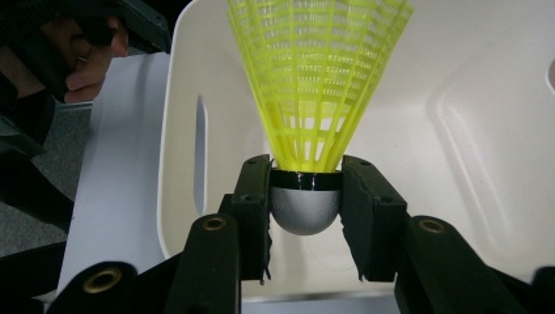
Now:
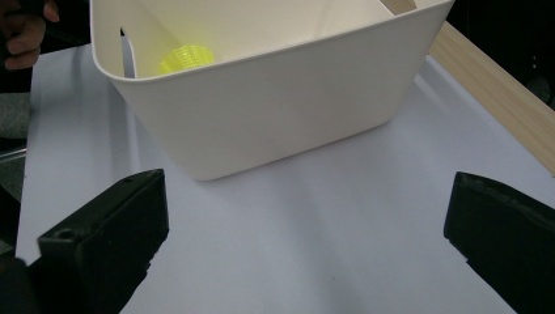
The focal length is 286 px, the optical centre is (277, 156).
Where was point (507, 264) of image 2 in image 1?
on the gripper
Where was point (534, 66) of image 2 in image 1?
out of view
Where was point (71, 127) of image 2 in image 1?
[126, 163]
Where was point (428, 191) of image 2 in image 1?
out of view
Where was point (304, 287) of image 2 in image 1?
out of view
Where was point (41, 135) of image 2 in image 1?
[95, 166]
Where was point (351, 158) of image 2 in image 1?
hidden
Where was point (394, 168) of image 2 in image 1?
out of view
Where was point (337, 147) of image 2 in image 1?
hidden
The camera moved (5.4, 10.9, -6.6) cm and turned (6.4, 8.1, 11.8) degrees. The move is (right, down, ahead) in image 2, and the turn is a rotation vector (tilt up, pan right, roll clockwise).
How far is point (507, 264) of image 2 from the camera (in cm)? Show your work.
Same point in image 1: it moves with the camera, so can't triangulate
Estimated depth ≈ 6.9 cm
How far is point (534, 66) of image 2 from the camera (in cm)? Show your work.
Same point in image 1: out of view, so can't triangulate
Estimated depth ≈ 119.9 cm
